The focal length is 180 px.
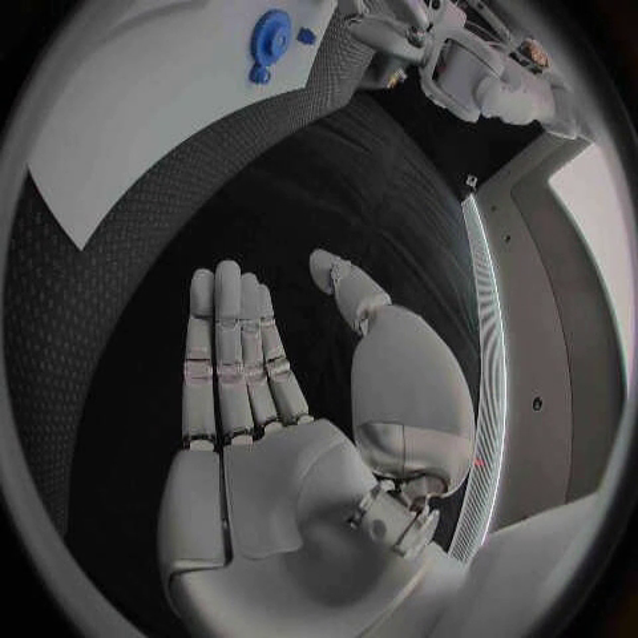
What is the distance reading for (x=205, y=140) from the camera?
149 mm

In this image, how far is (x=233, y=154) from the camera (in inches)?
8.44

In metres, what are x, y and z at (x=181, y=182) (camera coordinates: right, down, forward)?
(-0.159, -0.131, 0.156)

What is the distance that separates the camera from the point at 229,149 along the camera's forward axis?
19.8 cm

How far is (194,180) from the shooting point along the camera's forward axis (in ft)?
0.57

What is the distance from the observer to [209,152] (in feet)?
0.55

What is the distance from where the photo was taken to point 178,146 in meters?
0.12

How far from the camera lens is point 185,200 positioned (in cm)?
18.0

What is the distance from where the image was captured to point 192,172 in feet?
0.53

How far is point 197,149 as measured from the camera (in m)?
0.15
